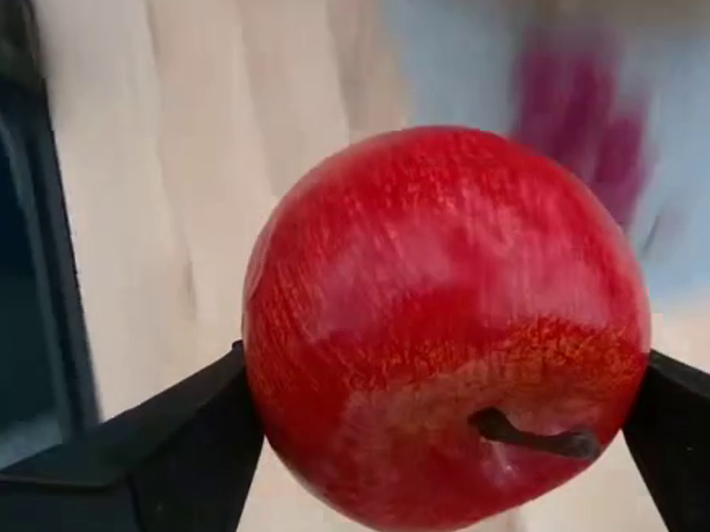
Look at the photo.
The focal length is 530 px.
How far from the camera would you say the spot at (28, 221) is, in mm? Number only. 275
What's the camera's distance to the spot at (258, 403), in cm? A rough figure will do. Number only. 9
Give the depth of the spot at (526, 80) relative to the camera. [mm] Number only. 260
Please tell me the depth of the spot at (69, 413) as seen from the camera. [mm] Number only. 266
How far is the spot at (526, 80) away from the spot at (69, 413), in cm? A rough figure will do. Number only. 28
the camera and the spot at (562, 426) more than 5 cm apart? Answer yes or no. Yes.
